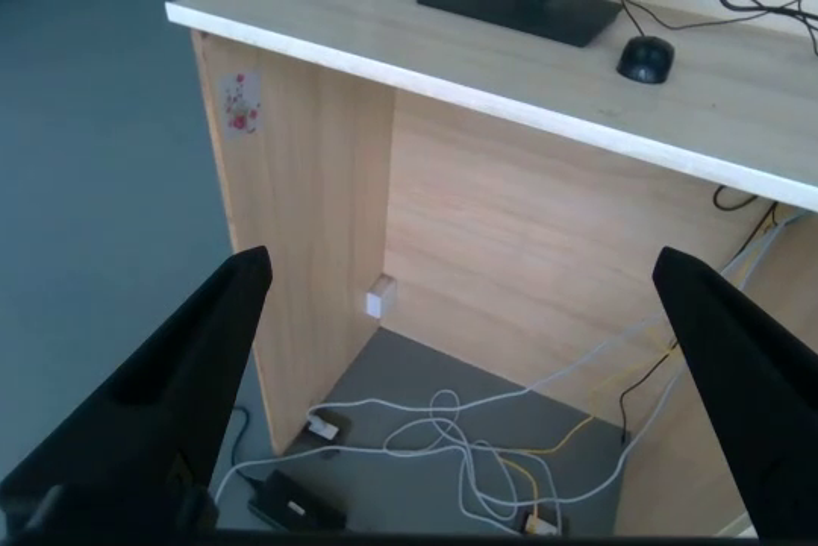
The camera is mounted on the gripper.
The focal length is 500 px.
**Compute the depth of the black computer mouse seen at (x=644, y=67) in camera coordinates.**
47.1 cm.

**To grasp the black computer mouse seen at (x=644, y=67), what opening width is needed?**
4.7 cm.

